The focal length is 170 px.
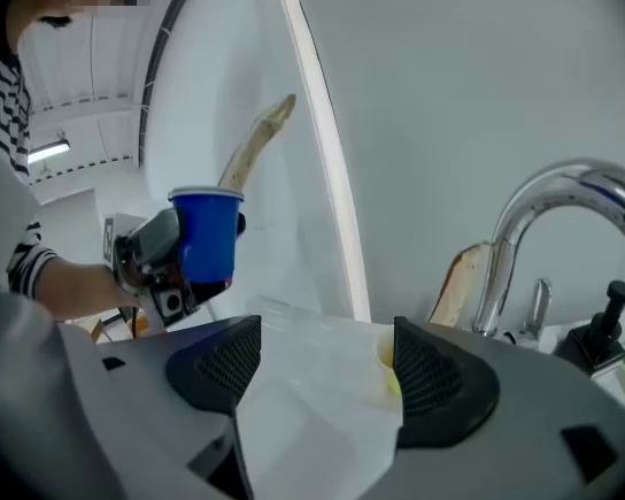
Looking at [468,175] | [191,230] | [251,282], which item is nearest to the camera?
[191,230]

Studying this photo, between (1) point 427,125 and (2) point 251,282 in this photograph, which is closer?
(1) point 427,125

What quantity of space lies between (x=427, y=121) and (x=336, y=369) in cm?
48.7

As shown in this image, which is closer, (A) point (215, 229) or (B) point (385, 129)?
(A) point (215, 229)

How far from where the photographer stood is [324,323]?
1.128ft

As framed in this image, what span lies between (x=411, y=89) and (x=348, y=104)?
0.143 meters

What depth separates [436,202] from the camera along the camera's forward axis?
28.8 cm

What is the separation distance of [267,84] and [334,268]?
0.413m

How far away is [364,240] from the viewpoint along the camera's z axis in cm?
41.1

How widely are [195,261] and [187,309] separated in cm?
8.9

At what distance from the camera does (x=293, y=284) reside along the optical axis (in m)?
0.373

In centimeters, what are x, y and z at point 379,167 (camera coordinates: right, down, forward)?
(14.3, -17.6, 32.9)

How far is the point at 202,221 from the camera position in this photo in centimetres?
13.2

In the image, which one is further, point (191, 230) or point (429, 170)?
point (429, 170)

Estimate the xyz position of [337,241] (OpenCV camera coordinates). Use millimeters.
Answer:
(56, -18, 391)

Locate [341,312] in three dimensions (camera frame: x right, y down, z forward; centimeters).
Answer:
(7.0, 15.2, 41.1)

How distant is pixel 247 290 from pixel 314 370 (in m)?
0.347

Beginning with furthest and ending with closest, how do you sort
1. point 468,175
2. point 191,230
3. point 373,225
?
point 373,225 → point 468,175 → point 191,230

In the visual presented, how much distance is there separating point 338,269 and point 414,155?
0.294 metres

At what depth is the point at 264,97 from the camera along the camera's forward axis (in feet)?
0.857

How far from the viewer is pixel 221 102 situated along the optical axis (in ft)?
1.118

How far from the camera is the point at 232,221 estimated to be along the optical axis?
0.153m

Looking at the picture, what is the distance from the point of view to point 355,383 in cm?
23.9
